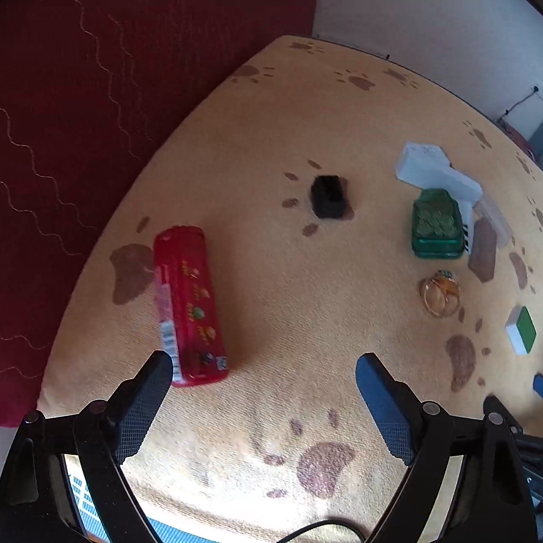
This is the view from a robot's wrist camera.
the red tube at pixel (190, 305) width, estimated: 3.5 cm
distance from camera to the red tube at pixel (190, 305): 14.0 cm
